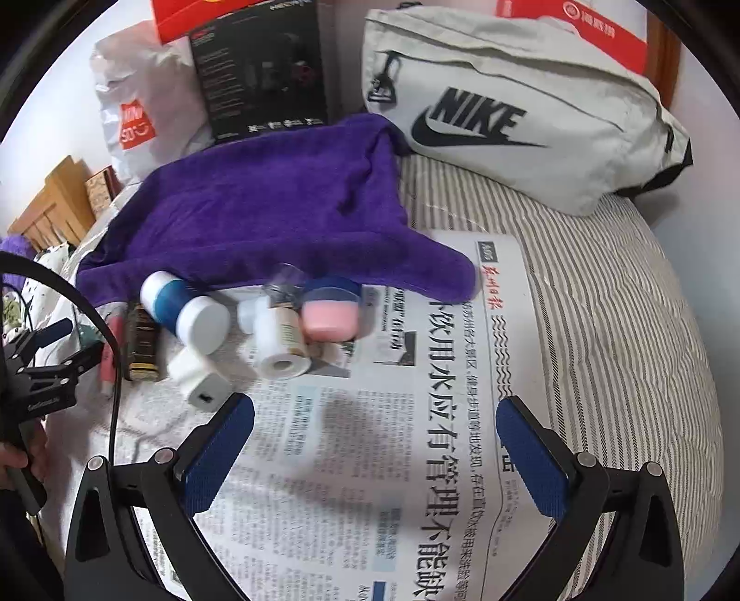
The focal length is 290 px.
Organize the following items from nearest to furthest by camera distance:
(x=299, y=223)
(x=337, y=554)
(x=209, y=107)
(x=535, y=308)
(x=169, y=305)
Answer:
(x=337, y=554) < (x=169, y=305) < (x=535, y=308) < (x=299, y=223) < (x=209, y=107)

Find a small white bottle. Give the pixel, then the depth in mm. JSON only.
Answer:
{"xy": [282, 345], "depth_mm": 140}

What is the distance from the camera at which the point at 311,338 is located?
16.2 cm

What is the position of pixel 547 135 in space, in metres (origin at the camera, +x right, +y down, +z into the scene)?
(0.158, -0.164, 0.187)

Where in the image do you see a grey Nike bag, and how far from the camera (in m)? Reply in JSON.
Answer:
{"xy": [513, 116], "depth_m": 0.194}

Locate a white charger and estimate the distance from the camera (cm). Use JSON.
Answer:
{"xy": [201, 382], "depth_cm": 12.8}

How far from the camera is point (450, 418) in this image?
13.9 cm

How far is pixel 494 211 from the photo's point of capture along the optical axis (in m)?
0.237

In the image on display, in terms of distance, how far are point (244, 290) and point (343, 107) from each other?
1.293 ft

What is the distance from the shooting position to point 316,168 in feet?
0.900

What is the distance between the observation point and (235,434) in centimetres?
8.7

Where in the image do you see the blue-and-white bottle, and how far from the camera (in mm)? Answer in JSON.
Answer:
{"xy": [182, 310], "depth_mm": 144}

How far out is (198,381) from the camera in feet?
0.420

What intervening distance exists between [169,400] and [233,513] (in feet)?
0.284

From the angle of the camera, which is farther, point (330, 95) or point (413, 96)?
point (330, 95)

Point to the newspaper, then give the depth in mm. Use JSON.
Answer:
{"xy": [393, 463], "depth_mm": 127}

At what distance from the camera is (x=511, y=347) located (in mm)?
158

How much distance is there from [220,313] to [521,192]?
11.75 inches

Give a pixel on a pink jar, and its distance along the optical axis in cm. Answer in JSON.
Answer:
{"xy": [330, 310], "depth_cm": 16.2}

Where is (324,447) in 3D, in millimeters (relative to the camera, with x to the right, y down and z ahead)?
(-26, 68, 133)

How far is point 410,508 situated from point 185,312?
0.538 feet

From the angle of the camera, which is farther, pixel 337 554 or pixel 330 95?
pixel 330 95

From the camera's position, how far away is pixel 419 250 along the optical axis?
0.532ft
